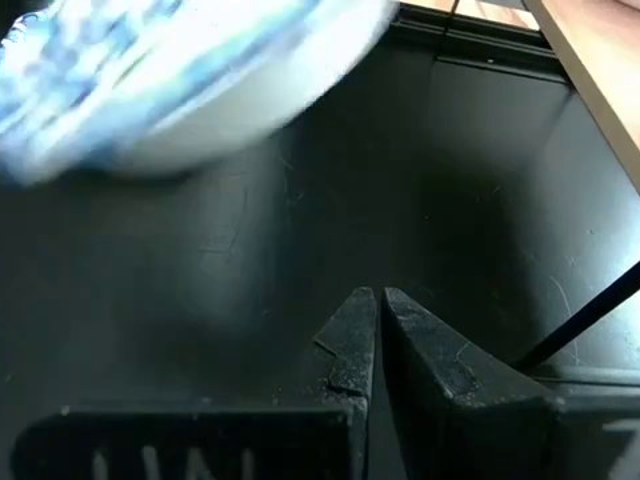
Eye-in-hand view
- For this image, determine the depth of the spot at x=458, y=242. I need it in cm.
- 34.0 cm
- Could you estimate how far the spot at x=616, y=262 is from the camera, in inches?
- 13.9 in
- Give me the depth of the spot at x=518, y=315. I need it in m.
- 0.304 m
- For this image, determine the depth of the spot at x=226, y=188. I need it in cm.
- 33.9 cm
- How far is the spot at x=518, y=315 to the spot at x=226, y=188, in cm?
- 23.6 cm
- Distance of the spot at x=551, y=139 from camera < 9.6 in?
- nope
